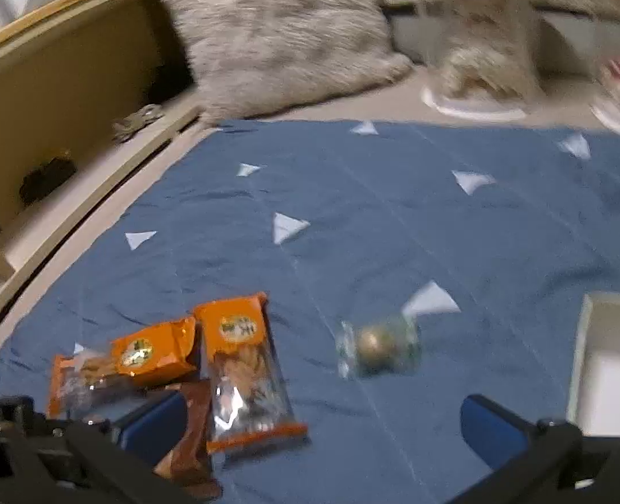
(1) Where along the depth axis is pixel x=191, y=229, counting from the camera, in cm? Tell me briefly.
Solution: Measured from the camera, pixel x=191, y=229 is 45.1 centimeters away.
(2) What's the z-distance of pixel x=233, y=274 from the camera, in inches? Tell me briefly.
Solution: In this image, the depth of pixel x=233, y=274 is roughly 15.2 inches.
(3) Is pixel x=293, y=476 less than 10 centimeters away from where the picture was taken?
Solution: nope
